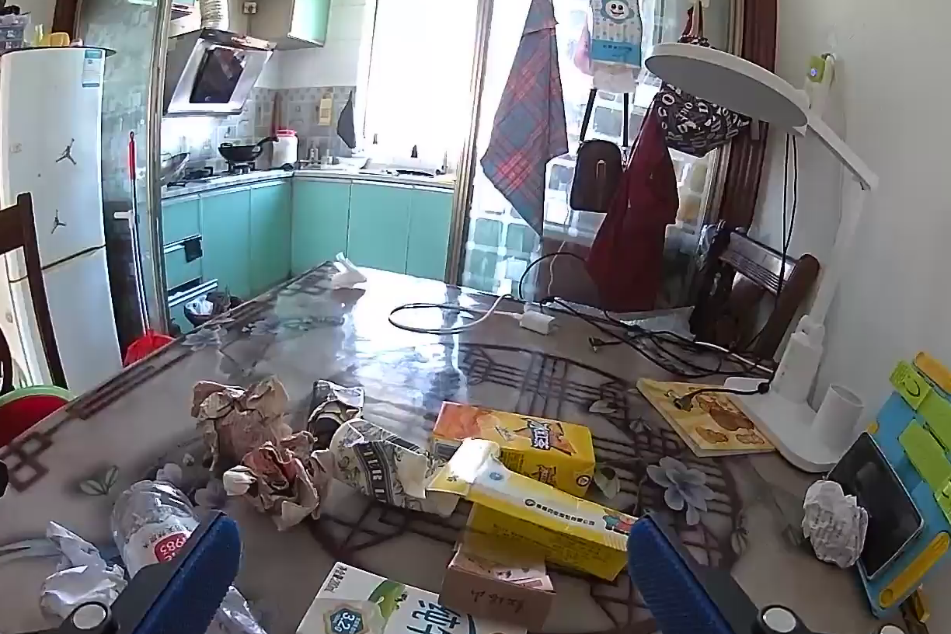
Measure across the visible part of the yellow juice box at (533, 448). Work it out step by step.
Real size ≈ 13.1 cm
Edges: (435, 424), (594, 464)
Size in the image = sqrt((594 - 435)^2 + (464 - 424)^2) = 164 px
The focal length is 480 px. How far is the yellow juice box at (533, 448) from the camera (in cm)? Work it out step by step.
Depth = focal length * real size / size in the image = 480 * 13.1 / 164 = 38.3 cm
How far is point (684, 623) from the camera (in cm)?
7.8
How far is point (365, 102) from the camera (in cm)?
295.3
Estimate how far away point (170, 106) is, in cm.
204.7
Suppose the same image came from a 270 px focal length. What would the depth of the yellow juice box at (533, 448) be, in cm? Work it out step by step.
Depth = focal length * real size / size in the image = 270 * 13.1 / 164 = 21.6 cm
